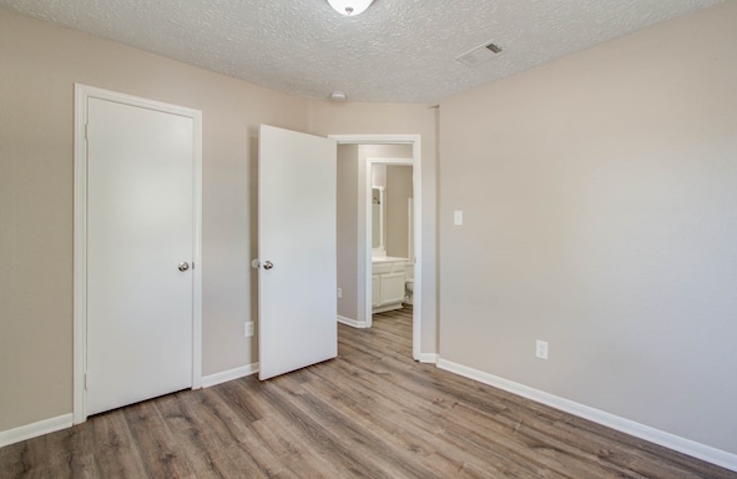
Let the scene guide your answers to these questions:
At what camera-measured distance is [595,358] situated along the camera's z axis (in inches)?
88.2

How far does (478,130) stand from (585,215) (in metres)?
1.05

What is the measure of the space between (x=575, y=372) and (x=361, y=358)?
1.72 meters

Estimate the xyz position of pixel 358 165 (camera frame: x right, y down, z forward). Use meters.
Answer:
(-0.12, -0.90, 4.29)

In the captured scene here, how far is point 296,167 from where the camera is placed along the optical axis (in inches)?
116

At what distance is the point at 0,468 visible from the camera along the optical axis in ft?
5.87

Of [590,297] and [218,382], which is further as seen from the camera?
[218,382]

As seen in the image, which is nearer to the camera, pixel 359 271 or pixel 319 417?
pixel 319 417

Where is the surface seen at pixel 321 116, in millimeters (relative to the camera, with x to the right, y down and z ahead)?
(-440, -1147, 3290)

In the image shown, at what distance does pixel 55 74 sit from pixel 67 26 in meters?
0.29

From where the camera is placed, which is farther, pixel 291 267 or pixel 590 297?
pixel 291 267

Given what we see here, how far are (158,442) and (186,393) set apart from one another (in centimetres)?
59

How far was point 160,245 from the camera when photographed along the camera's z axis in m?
2.45

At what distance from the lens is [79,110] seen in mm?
2127

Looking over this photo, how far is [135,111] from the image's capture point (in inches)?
91.7

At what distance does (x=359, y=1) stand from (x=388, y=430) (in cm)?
229

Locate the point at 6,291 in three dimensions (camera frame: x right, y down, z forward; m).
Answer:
(-1.96, 0.28, 1.96)

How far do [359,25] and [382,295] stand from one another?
356 cm

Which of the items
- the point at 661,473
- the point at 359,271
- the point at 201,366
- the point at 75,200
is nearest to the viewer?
the point at 661,473

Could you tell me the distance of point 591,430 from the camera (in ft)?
6.96

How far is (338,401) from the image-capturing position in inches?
97.9

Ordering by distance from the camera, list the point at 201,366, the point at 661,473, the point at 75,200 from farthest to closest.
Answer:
the point at 201,366, the point at 75,200, the point at 661,473

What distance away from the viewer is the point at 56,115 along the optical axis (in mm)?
2070
